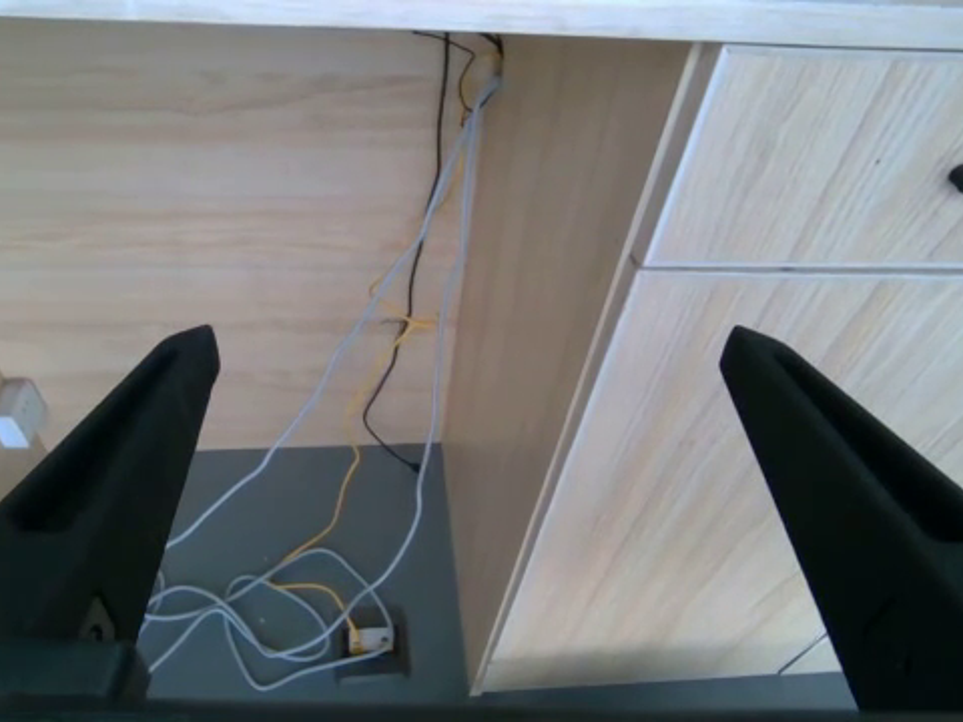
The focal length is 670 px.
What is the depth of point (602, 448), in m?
0.526
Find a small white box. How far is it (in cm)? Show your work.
Location: (19, 412)
Endpoints: (2, 445), (33, 383)
Span in the image = sqrt((33 - 2)^2 + (445 - 383)^2) = 69 px
True span: about 10.7 cm
Depth = focal length * true span / span in the image = 670 * 10.7 / 69 = 103.9 cm
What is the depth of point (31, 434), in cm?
107.3
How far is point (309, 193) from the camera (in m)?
0.894
